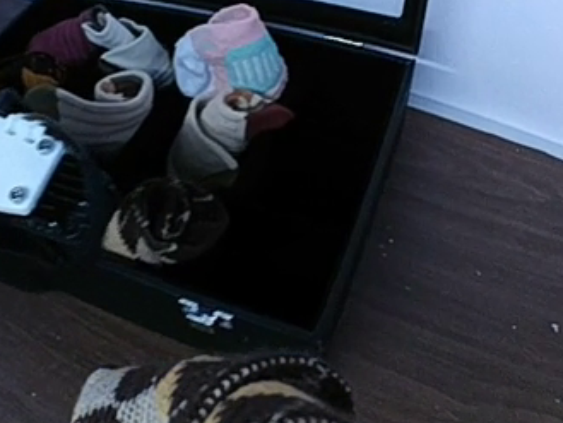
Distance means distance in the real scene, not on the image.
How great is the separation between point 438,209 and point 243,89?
0.174 meters

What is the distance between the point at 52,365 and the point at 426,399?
0.805 ft

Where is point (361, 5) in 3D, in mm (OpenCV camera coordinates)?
(70, -172, 468)

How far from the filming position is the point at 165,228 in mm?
341

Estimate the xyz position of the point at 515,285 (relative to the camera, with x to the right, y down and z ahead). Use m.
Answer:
(0.171, 0.055, 0.400)

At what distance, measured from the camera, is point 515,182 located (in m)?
0.456

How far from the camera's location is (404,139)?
48.3cm

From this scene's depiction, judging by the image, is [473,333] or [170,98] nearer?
[473,333]

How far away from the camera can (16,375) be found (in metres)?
0.353

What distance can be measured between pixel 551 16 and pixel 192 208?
1.028 feet

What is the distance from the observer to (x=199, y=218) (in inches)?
13.75

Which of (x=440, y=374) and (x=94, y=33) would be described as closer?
(x=440, y=374)

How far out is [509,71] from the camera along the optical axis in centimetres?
46.4

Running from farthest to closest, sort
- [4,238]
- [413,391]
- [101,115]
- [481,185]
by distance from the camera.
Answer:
1. [481,185]
2. [101,115]
3. [413,391]
4. [4,238]

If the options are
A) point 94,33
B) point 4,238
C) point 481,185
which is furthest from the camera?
point 481,185

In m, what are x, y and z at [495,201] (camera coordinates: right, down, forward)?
(0.171, -0.006, 0.445)

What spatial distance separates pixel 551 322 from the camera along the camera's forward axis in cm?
38.1

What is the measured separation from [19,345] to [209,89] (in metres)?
0.225

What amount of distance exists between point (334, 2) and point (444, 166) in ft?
0.548

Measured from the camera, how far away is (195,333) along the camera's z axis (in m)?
0.344

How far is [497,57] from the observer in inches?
18.08

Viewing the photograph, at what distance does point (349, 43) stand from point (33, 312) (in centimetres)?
32.6

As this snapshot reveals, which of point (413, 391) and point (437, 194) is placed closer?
point (413, 391)
